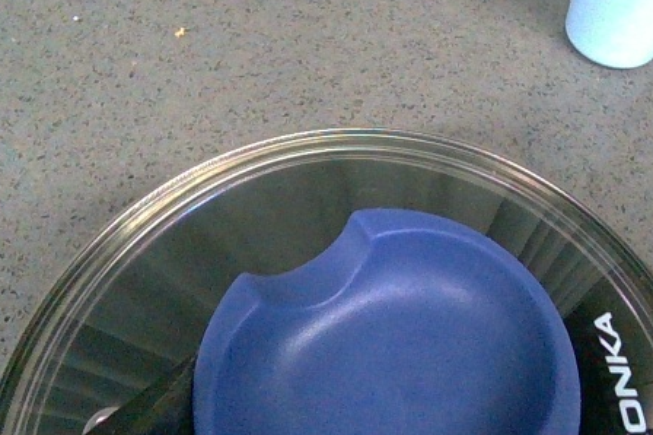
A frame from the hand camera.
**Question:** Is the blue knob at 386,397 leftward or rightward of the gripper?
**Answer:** The blue knob at 386,397? left.

